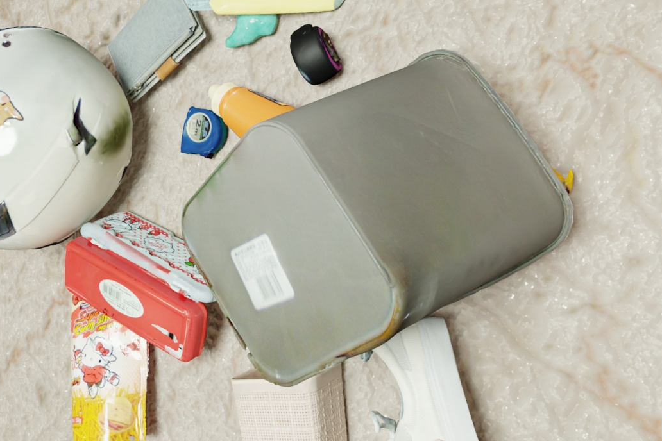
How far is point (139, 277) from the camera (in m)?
0.636
